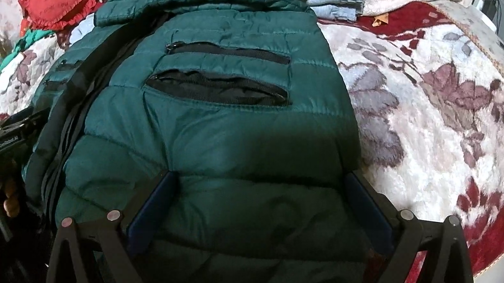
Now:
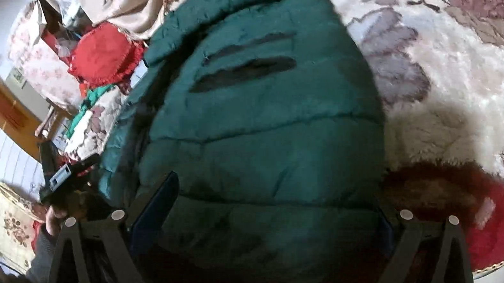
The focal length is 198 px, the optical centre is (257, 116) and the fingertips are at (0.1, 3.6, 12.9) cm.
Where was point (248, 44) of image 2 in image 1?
[231, 50]
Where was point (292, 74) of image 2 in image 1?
[287, 116]
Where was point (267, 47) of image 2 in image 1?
[257, 65]
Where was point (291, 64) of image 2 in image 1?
[286, 102]
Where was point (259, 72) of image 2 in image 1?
[243, 96]
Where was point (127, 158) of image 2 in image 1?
[50, 139]
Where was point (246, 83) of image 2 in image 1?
[225, 105]
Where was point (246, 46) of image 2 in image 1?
[228, 52]
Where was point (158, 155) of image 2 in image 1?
[95, 158]
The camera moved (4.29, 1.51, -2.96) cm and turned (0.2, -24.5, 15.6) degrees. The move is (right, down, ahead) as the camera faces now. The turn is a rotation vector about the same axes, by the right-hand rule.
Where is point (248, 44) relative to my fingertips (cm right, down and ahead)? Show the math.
In image 1: (231, 50)
Lens distortion: small
Corrected for the turn = (231, 50) rotated by (-0.2, 24.5, -15.6) degrees = (299, 48)
Parallax in x = 299 - 248 = 51 px
Pixels from centre = 299 - 257 = 42 px
Depth = (focal length * move right - pixels from centre * move ahead) / parallax = (198 * 4.29 - 42 * (-2.96)) / 51 = (849.42 - (-124.32)) / 51 = 973.74 / 51 = 19.1 cm
Right of the camera ≈ -0.9 cm
Down from the camera ≈ -7.3 cm
Offset = (right, down, depth) - fingertips = (-0.9, -7.3, 19.1) - (0.1, 3.6, 12.9) = (-1.0, -10.9, 6.2) cm
Between the fingers? no
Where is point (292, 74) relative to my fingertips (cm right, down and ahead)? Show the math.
In image 1: (287, 116)
Lens distortion: small
Corrected for the turn = (287, 116) rotated by (-0.2, 24.5, -15.6) degrees = (384, 94)
Parallax in x = 384 - 292 = 92 px
Pixels from centre = 384 - 257 = 127 px
Depth = (focal length * move right - pixels from centre * move ahead) / parallax = (198 * 4.29 - 127 * (-2.96)) / 92 = (849.42 - (-375.92)) / 92 = 1225.34 / 92 = 13.3 cm
Right of the camera = (x - centre x) * depth / focal length = (292 - 257) * 13.3 / 198 = 2.4 cm
Down from the camera = (y - centre y) * depth / focal length = (74 - 116) * 13.3 / 198 = -2.8 cm
Offset = (right, down, depth) - fingertips = (2.4, -2.8, 13.3) - (0.1, 3.6, 12.9) = (2.3, -6.4, 0.4) cm
Between the fingers? no
